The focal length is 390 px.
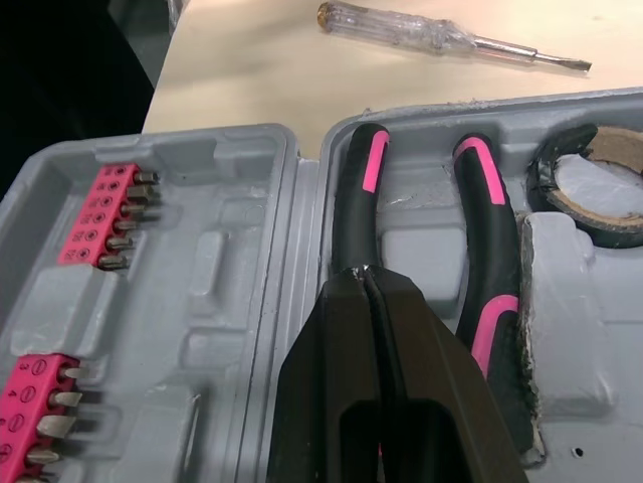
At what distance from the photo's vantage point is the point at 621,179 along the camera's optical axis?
4.94 inches

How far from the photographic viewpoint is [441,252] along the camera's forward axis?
4.88 inches

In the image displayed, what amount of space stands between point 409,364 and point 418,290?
2.0cm

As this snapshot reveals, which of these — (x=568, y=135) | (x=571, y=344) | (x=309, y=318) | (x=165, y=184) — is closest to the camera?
(x=309, y=318)

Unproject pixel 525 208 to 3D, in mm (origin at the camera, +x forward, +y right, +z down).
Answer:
(134, 69, -11)

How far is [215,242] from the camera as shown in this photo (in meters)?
0.14

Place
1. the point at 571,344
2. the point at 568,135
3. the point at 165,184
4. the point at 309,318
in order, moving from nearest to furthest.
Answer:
1. the point at 309,318
2. the point at 571,344
3. the point at 568,135
4. the point at 165,184

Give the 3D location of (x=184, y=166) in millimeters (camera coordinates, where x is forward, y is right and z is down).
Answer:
(167, -58, -32)

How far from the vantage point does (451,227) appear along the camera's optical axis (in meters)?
0.13

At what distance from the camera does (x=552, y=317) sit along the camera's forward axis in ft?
0.33

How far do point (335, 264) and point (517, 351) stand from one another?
5.3 centimetres

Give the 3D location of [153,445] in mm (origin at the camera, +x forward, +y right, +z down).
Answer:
(108, -47, 56)

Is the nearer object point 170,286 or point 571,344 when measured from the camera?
point 571,344

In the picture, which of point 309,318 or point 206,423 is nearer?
point 309,318

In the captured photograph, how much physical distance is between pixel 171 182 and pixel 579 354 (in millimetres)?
159

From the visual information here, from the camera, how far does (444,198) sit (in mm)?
139

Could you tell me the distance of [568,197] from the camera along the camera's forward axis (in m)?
0.12

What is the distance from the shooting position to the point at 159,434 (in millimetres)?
110

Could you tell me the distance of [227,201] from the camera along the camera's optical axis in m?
0.16

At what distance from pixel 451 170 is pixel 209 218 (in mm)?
96

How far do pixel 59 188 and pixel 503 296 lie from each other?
182 millimetres

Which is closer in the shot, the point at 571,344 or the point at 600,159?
the point at 571,344

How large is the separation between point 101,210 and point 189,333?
0.200ft
